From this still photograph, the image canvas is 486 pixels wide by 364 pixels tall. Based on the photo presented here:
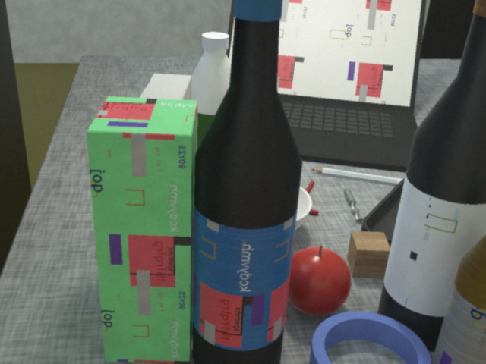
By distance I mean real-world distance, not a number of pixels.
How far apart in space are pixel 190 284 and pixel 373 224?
1.027 ft

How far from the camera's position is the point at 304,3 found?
1.052 m

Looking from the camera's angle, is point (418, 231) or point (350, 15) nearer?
point (418, 231)

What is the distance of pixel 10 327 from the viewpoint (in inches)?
19.72

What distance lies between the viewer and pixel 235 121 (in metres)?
0.367

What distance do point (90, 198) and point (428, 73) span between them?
0.881 m

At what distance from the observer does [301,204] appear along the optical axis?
2.182 feet

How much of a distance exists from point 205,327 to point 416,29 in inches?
30.84

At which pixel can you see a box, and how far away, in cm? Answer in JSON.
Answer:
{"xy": [144, 226], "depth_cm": 41.0}

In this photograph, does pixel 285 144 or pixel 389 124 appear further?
pixel 389 124

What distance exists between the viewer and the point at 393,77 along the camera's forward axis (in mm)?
1025

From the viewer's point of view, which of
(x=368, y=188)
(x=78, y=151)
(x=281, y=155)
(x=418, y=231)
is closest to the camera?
(x=281, y=155)

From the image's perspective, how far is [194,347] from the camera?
46.9cm

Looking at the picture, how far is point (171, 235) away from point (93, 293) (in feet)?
0.581

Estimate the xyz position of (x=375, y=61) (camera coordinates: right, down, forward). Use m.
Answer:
(0.241, -0.220, 1.031)

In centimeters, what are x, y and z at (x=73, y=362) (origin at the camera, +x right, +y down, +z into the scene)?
(-14.0, 14.9, 46.9)

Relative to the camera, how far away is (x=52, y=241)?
622 millimetres

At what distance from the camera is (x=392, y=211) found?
71.2 cm
